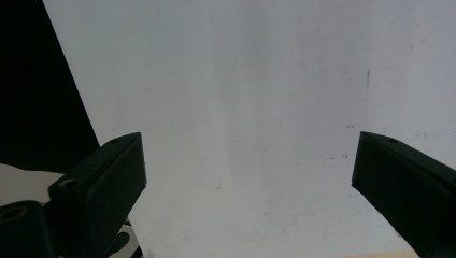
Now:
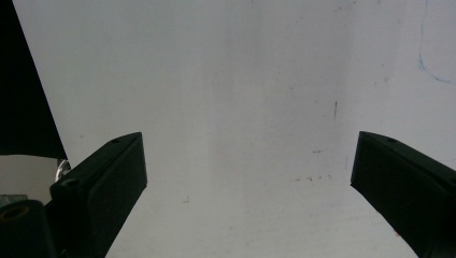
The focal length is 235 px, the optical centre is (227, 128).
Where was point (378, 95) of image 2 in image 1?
[414, 58]
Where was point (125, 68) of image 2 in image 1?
[150, 56]
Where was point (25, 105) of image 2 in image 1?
[61, 103]
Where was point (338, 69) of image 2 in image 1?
[367, 35]
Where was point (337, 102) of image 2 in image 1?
[369, 71]
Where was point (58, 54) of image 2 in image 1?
[87, 49]
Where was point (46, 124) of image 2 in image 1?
[81, 119]
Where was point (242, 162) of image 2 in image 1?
[272, 143]
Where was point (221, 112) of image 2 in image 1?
[247, 92]
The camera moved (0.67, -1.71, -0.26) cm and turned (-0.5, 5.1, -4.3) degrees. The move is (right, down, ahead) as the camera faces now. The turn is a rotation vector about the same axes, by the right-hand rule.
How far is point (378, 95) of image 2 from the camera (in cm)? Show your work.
Same point in image 1: (414, 58)
Lens distortion: small
Without the rotation = (414, 58) rotated by (0.5, -5.1, 4.3) degrees = (387, 73)
Disparity in y = 73 - 95 = -22 px
Pixels from centre = 73 - 128 = -55 px
Depth = (focal length * move down - pixels from centre * move ahead) / disparity = (235 * (-1.71) - (-55) * (-0.26)) / (-22) = (-401.85 - 14.3) / (-22) = -416.15 / (-22) = 18.9 cm
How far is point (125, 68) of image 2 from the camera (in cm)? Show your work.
Same point in image 1: (150, 56)
Lens distortion: small
Without the rotation = (150, 56) rotated by (0.5, -5.1, 4.3) degrees = (132, 45)
Disparity in y = 45 - 68 = -23 px
Pixels from centre = 45 - 128 = -83 px
Depth = (focal length * move down - pixels from centre * move ahead) / disparity = (235 * (-1.71) - (-83) * (-0.26)) / (-23) = (-401.85 - 21.58) / (-23) = -423.43 / (-23) = 18.4 cm
